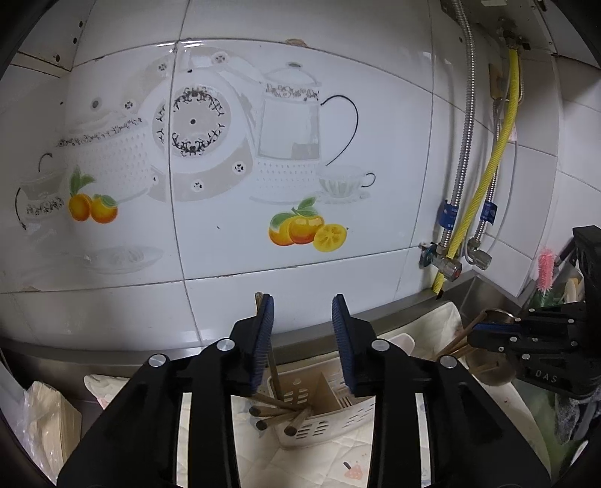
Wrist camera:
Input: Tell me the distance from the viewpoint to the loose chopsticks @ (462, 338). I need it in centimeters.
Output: 20.7 cm, roughly.
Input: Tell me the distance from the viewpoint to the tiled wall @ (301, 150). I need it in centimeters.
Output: 22.3 cm, roughly.
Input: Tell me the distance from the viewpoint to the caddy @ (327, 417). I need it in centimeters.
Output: 18.6 cm, roughly.
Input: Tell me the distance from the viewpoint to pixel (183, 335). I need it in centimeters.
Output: 25.9 cm, roughly.
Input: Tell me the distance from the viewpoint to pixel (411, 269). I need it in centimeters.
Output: 38.0 cm, roughly.
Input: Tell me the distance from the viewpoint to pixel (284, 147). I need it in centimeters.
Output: 21.5 cm, roughly.
